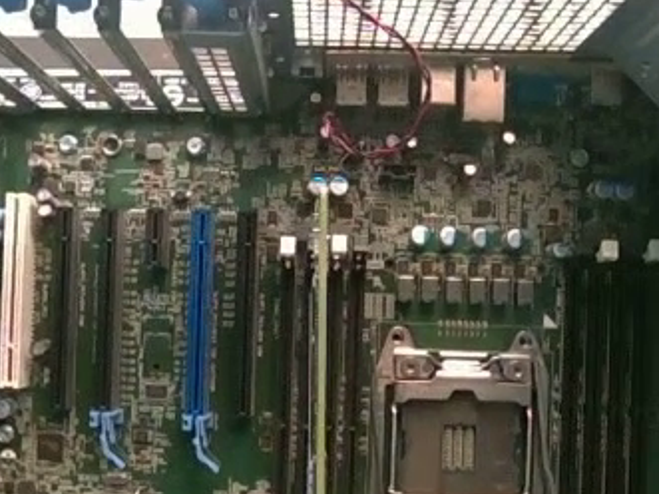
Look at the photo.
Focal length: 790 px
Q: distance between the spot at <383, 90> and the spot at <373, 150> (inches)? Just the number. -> 1.1
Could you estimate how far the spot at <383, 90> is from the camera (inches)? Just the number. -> 13.5
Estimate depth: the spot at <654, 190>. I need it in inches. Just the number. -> 14.0
